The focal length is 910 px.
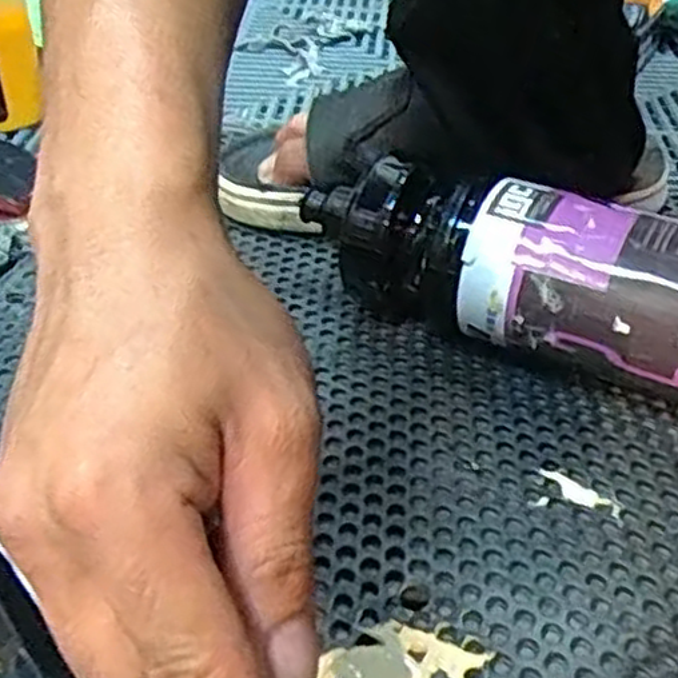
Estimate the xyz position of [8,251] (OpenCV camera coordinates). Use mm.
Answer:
(-185, -50, 519)

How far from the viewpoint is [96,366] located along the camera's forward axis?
0.709 ft

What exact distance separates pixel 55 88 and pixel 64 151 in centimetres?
2.2

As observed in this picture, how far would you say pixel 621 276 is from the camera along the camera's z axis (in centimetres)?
37.9

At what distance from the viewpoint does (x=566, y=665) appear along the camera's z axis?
31.5 cm

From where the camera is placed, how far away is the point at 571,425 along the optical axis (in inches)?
16.07

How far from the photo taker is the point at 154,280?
0.748ft

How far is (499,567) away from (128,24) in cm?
23.1

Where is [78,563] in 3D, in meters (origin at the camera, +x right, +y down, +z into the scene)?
(-0.059, 0.051, 0.214)

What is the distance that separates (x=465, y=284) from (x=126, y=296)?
21.4 centimetres

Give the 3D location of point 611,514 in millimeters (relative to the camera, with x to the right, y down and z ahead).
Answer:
(110, 70, 364)

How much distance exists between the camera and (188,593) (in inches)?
7.85

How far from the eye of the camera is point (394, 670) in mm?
315

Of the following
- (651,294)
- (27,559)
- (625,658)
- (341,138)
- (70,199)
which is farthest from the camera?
(341,138)

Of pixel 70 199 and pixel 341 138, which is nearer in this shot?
pixel 70 199

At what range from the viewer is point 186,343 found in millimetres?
217

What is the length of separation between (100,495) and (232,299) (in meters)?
0.062

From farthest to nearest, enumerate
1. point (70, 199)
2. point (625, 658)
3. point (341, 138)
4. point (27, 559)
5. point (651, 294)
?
point (341, 138)
point (651, 294)
point (625, 658)
point (70, 199)
point (27, 559)

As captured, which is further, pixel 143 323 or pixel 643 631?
pixel 643 631

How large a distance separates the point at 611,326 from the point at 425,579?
0.132 meters

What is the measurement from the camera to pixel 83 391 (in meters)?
0.214

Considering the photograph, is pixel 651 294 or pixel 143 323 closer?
pixel 143 323

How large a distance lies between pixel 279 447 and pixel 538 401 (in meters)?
0.229
